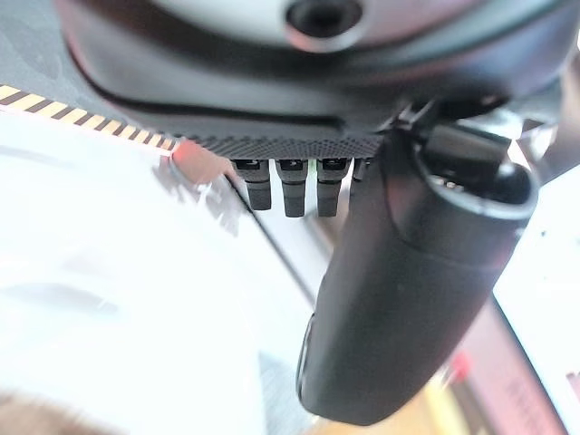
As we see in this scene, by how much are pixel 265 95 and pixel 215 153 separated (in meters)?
0.036

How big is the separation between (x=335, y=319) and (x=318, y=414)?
0.044 meters

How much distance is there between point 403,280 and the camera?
0.054 m

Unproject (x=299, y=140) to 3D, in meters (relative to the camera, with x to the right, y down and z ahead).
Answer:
(-0.001, -0.022, 0.070)

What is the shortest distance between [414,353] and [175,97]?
0.076 metres

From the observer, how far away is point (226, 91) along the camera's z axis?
1.98 inches

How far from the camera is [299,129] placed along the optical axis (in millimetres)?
62

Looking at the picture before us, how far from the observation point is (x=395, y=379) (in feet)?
0.237

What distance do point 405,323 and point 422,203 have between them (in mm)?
29

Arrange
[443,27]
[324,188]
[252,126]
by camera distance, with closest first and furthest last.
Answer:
[443,27]
[252,126]
[324,188]

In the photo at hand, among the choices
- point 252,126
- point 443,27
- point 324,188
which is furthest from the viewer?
point 324,188

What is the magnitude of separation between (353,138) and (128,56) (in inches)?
1.83

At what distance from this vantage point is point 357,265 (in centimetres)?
6.2

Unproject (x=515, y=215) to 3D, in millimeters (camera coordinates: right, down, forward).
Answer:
(36, -2, 46)

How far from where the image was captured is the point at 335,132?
63mm

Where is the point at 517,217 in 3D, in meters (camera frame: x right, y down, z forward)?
(0.036, -0.002, 0.046)

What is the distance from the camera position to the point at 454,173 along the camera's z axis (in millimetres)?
52

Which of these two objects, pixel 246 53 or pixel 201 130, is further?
pixel 201 130

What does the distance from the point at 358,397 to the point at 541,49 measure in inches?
3.43

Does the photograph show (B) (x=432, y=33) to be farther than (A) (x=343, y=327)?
No

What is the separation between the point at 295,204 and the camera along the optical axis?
175mm

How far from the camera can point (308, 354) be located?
0.088m
